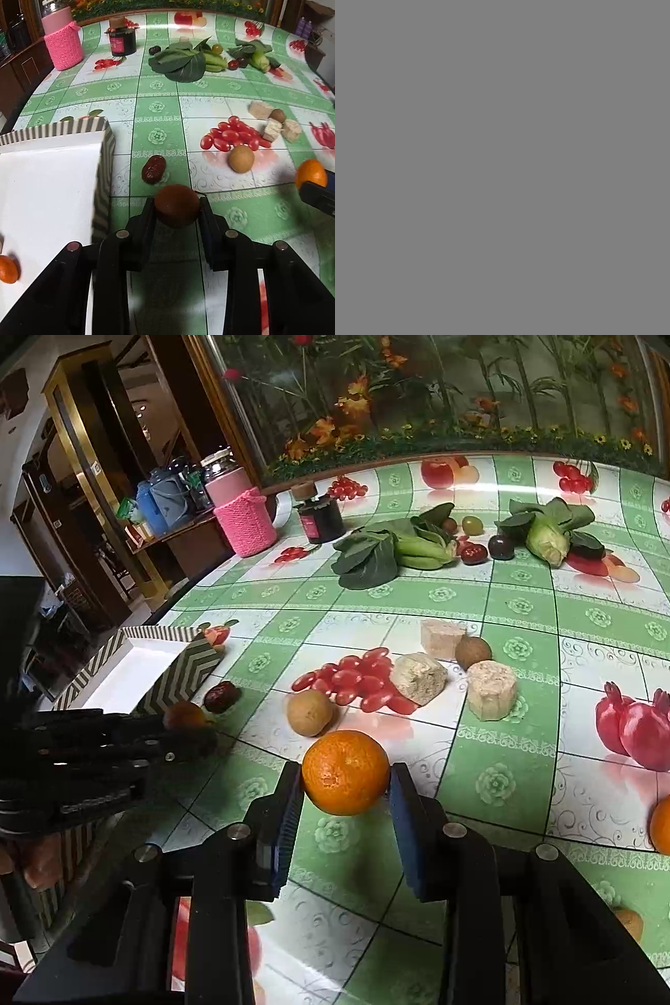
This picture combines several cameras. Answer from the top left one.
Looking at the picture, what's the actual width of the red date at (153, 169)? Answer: 2.0cm
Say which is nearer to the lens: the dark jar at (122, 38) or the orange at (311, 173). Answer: the orange
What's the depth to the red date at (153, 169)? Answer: 15.1cm
